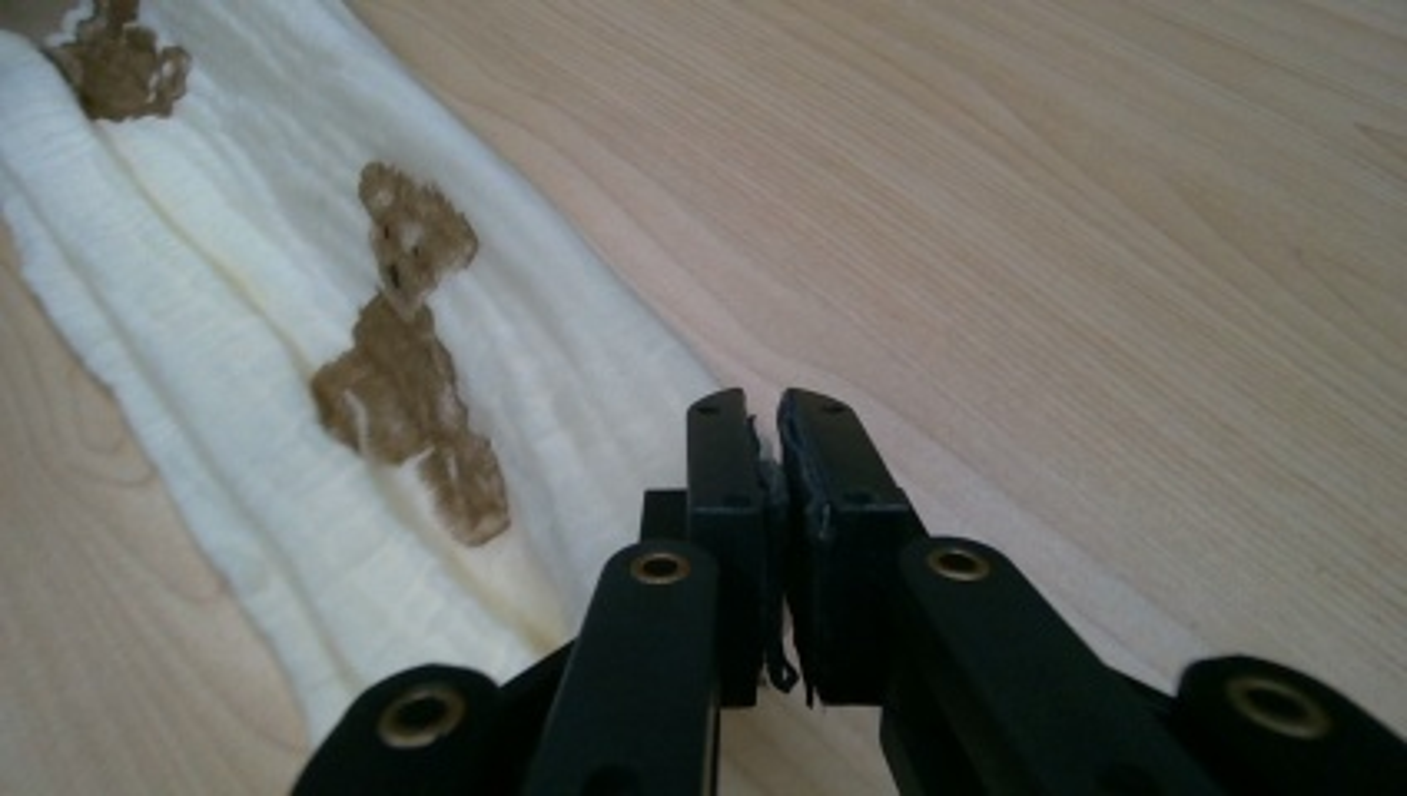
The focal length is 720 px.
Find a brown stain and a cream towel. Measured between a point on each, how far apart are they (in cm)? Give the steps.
Brown stain: at (393, 409), depth: about 16.4 cm
Cream towel: at (187, 220), depth: about 19.7 cm
Gap in the image plane: about 8.8 cm
Depth gap = 19.7 - 16.4 = 3.3 cm
Distance = sqrt(gap in the image plane^2 + depth gap^2) = sqrt(8.8^2 + 3.3^2) = 9.4 cm
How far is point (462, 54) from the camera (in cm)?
23.4
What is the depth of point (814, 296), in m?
0.18
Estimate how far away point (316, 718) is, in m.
0.13
